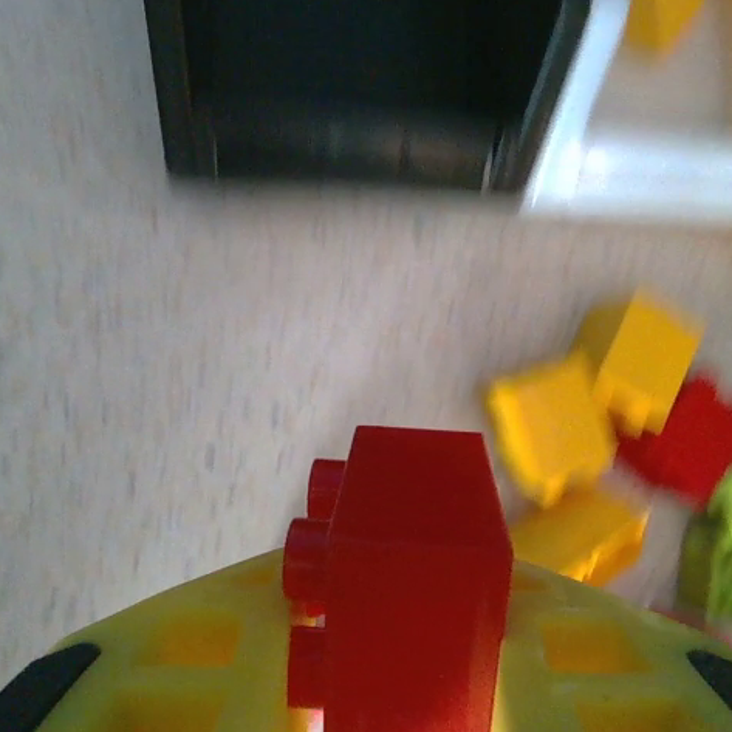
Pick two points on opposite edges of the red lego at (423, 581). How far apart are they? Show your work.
Actual size ≈ 2.7 cm
Endpoints: (283, 581), (508, 581)
Size in pixels = 508 - 283 = 225 px
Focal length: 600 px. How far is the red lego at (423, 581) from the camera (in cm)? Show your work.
Depth = focal length × actual size / size in pixels = 600 × 2.7 / 225 = 7.2 cm
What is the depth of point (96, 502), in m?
0.21
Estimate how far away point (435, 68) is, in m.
0.24
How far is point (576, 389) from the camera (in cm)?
21.0
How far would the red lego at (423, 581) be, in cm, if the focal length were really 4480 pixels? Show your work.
Depth = focal length × actual size / size in pixels = 4480 × 2.7 / 225 = 53.8 cm
